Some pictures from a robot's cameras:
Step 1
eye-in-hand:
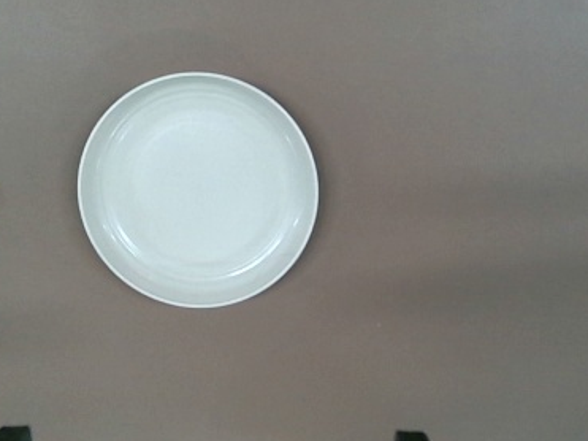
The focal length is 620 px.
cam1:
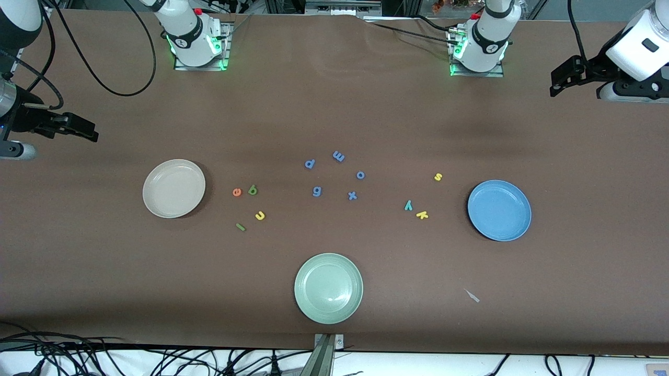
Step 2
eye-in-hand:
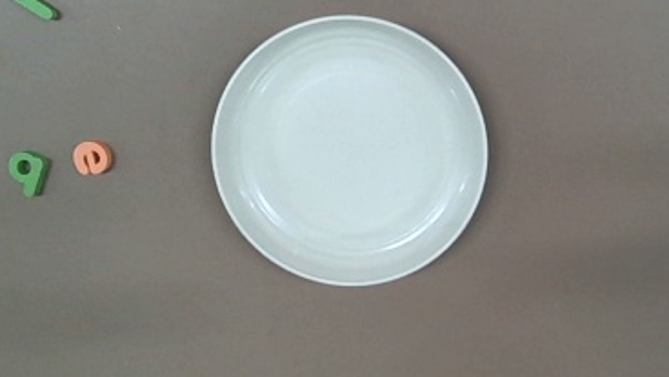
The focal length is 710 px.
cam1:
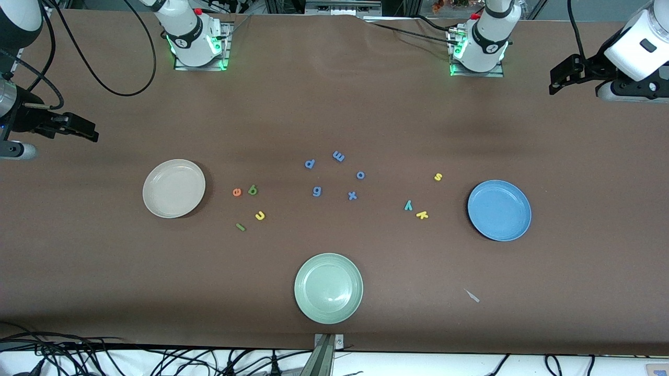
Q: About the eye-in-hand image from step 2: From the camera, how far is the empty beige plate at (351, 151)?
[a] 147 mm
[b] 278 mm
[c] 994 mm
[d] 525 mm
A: d
